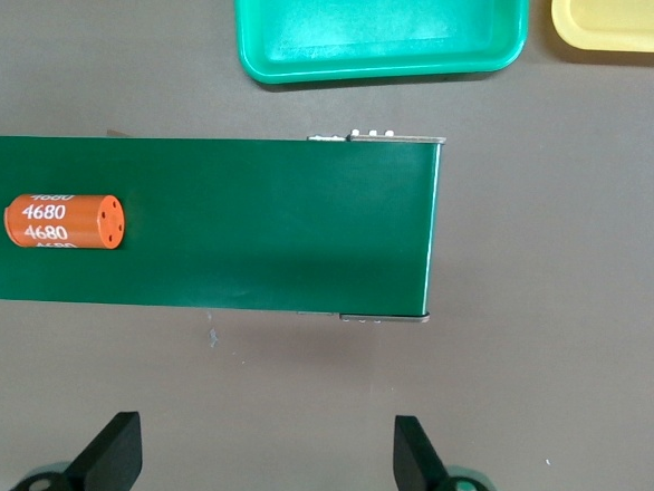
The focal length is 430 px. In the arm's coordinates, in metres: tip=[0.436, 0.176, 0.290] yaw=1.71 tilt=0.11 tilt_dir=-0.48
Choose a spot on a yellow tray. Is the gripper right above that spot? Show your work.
Yellow tray: pixel (593, 25)
Spot straight below the gripper: (300, 286)
Offset right in the picture ≈ 0.262 m
Offset up in the picture ≈ 0.226 m
Picture right, in the arm's axes = (cos(yaw), sin(yaw)) = (cos(1.71), sin(1.71)) = (-0.139, 0.990)
Picture up, in the arm's axes = (-sin(yaw), cos(yaw)) = (-0.990, -0.139)
Move = offset right × picture right + offset up × picture up = 0.262 × (-0.139, 0.990) + 0.226 × (-0.990, -0.139) = (-0.260, 0.228) m
Target = tip + move = (0.436, 0.176) + (-0.260, 0.228) = (0.176, 0.404) m
Distance to move = √((-0.260)² + 0.228²) = 0.346 m
Lined up (within 0.02 m)? 0.346 ≥ 0.02, so no
